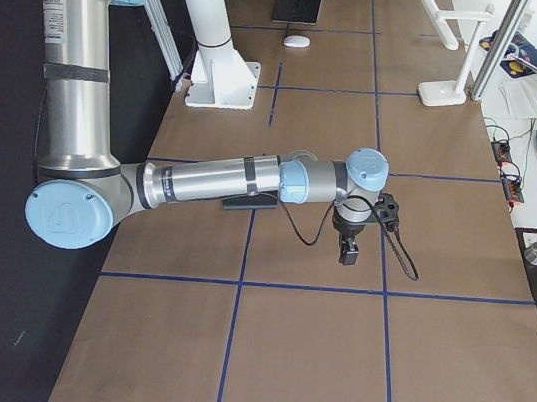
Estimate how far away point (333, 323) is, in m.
0.96
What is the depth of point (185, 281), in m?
1.03
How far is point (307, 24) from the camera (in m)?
1.73
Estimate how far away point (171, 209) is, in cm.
115.6
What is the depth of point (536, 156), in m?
1.41
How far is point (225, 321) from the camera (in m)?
0.96
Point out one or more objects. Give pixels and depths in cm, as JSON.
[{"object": "black mouse pad", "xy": [248, 201], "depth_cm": 115.1}, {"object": "white computer mouse", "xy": [296, 41], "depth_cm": 163.1}, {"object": "dark blue patterned pouch", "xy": [517, 47], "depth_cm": 176.1}, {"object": "orange connector block", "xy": [510, 179], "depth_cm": 130.0}, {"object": "white folded cloth", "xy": [518, 99], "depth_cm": 158.3}]
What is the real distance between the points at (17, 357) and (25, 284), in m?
0.17
